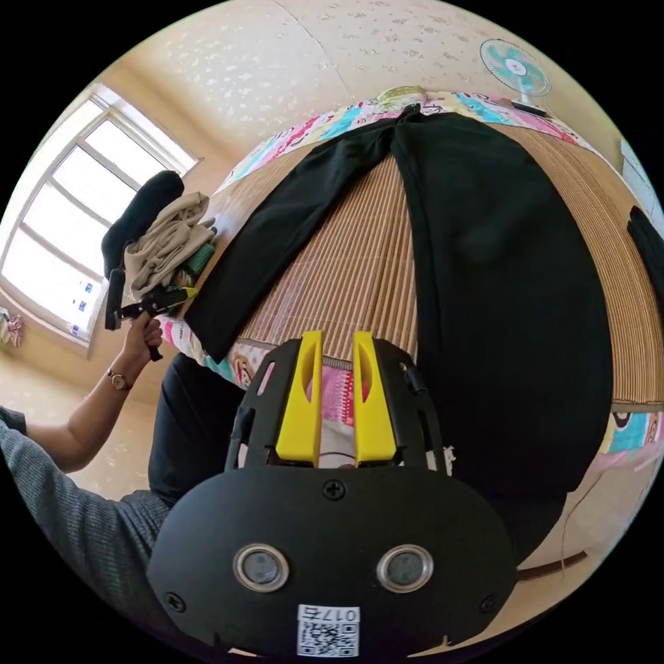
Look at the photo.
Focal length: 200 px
Q1. Do you have the mat in sight?
A1. Yes

Q2. Find the real distance, not the image one, between the point at (208, 186) and the point at (177, 290). No need to be exact. Tell me briefly.
A2. Estimated: 1541 millimetres.

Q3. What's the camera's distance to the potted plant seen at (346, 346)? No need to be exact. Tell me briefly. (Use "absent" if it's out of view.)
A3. absent

